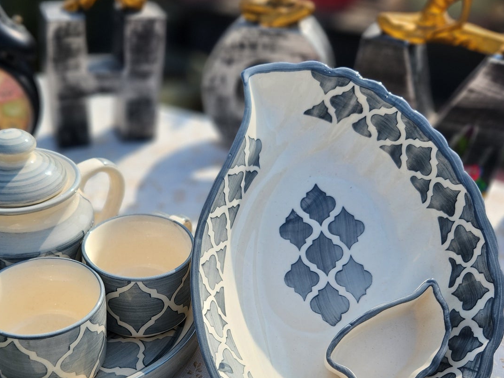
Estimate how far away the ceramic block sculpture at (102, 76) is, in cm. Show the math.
Opposite edges: (60, 1), (60, 146)
True size ≈ 22.5 cm
Size in pixels = 146 − 1 = 145 px
Focal length ≈ 650 px
Distance = focal length × true size / size in pixels = 650 × 22.5 / 145 = 100.9 cm
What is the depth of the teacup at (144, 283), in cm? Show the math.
Opposite edges: (139, 214), (139, 338)
True size ≈ 12.5 cm
Size in pixels = 338 − 214 = 124 px
Distance = focal length × true size / size in pixels = 650 × 12.5 / 124 = 65.5 cm
